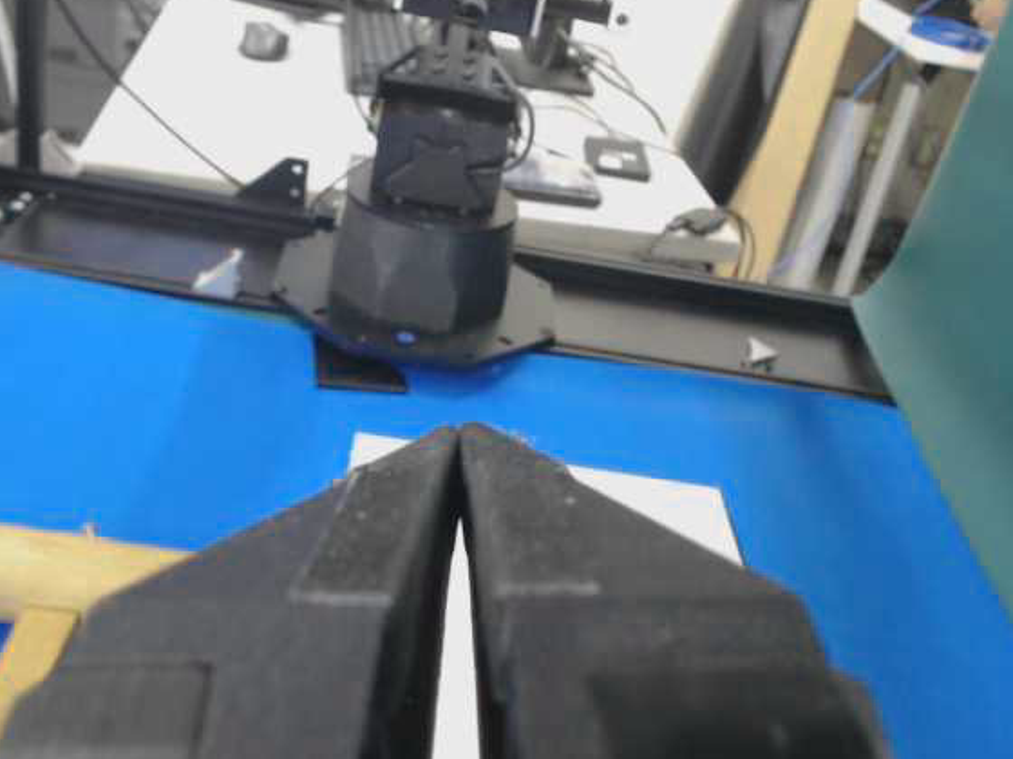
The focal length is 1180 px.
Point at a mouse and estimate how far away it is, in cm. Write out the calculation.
Location: (265, 35)
Opposite edges: (239, 41), (288, 41)
Apparent size = 288 - 239 = 49 px
True size ~ 6.0 cm
Distance from the camera = focal length * true size / apparent size = 1180 * 6.0 / 49 = 144.5 cm
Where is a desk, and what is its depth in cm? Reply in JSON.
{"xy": [227, 85], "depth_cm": 132.0}
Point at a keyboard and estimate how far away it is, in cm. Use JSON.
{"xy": [373, 40], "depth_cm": 151.7}
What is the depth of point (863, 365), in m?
0.908
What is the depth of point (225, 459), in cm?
63.9
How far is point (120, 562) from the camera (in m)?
0.507
